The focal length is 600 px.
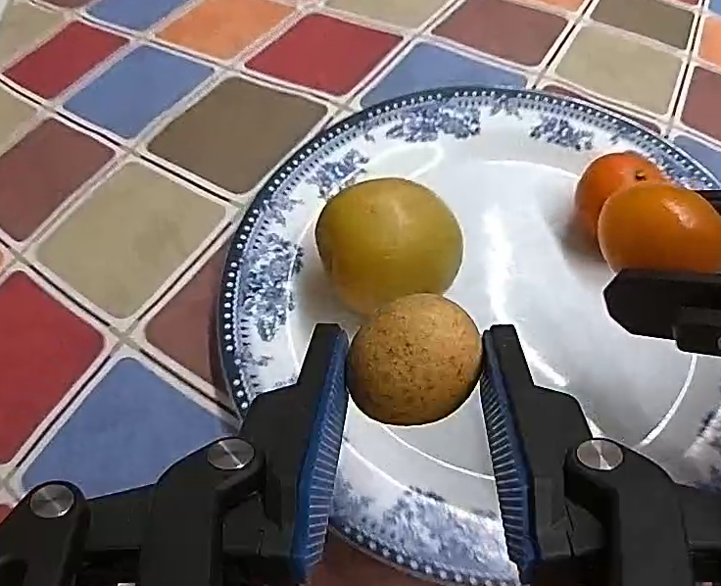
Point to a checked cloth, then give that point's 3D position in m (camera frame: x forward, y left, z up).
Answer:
(225, 34), at (0.328, 0.083, 0.150)

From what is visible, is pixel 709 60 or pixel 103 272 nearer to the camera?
pixel 103 272

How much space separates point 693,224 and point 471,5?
246mm

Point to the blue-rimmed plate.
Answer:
(274, 211)

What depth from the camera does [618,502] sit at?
69mm

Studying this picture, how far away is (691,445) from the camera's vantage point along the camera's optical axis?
17.7cm

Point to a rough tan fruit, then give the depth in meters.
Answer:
[413, 358], 0.105 meters

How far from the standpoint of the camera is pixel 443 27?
0.324 meters

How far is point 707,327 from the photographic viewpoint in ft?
0.384

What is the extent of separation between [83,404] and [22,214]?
0.108m

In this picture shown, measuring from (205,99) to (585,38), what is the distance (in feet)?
0.736

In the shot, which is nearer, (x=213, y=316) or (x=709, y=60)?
(x=213, y=316)

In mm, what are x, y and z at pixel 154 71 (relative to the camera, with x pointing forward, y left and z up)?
(311, 119, 121)

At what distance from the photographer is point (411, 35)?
320 millimetres

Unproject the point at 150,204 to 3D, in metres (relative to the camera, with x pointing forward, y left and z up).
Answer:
(0.256, 0.094, 0.037)

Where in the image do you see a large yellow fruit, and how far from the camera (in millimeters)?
(389, 245), 187 millimeters

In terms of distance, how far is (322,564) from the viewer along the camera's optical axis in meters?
0.173

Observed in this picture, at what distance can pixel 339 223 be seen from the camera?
19.0cm

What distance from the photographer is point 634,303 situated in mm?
140

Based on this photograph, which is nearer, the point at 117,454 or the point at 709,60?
the point at 117,454

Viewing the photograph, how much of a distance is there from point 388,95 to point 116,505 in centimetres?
25.4
